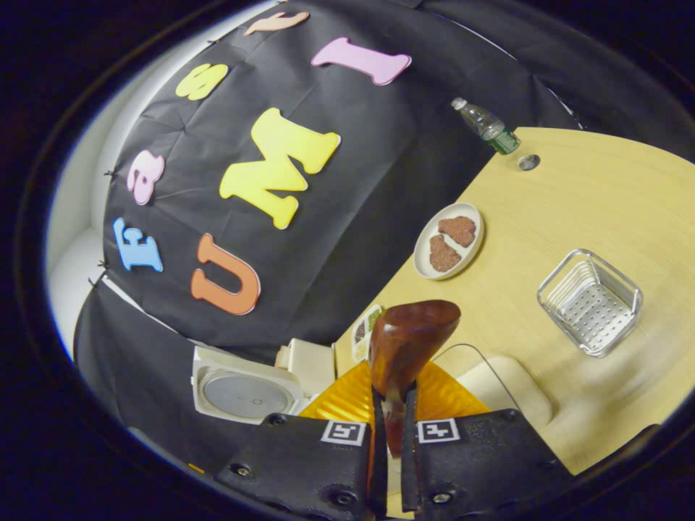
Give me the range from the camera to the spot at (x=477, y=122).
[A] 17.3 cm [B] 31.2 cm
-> B
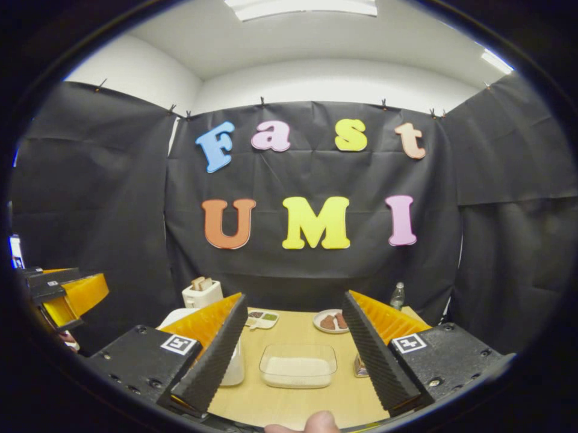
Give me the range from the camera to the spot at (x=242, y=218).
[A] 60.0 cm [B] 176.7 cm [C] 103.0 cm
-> C
